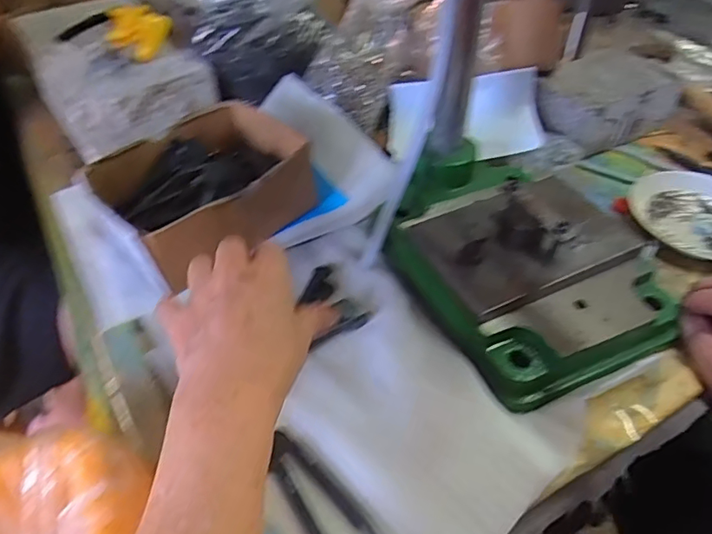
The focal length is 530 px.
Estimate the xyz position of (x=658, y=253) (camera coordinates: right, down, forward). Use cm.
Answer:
(25.1, -1.1, 43.8)

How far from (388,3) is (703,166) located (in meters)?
0.354

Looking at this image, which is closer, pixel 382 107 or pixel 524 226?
pixel 524 226

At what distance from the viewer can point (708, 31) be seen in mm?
797

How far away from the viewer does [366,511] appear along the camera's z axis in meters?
0.303

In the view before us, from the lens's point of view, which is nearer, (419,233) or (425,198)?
(419,233)

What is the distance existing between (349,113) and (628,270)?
11.51 inches

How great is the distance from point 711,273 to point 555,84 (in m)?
0.228

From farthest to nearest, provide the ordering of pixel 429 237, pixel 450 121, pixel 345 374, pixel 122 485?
pixel 450 121 > pixel 429 237 > pixel 345 374 > pixel 122 485

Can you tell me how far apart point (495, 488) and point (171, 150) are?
14.78 inches

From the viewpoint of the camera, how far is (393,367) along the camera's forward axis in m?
0.357

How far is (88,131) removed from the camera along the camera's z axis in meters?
0.511

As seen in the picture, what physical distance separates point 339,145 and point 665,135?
348 mm

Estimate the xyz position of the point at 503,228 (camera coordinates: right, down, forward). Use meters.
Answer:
(0.110, -0.029, 0.395)

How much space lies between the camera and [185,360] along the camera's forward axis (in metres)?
0.267

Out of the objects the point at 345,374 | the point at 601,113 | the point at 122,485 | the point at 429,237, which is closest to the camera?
the point at 122,485

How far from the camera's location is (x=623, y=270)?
1.264ft

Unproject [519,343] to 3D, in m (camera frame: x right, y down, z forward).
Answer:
(0.108, 0.051, 0.352)

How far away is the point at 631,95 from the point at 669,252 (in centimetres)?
17.0

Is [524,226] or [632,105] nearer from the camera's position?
[524,226]

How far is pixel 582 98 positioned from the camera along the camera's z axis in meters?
0.510

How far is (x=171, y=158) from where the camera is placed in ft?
1.541

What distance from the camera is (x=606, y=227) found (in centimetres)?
39.8
